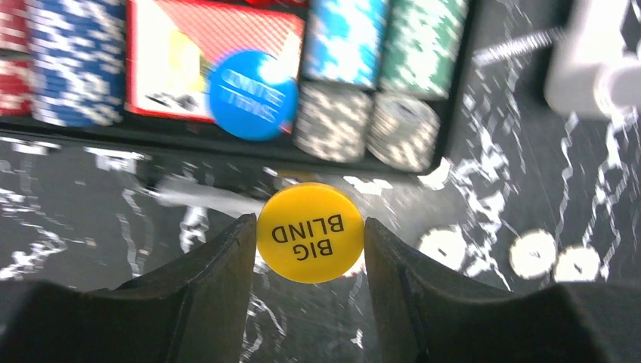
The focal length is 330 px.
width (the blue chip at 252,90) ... 49 mm
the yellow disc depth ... 147 mm
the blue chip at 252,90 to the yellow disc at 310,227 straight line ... 87 mm
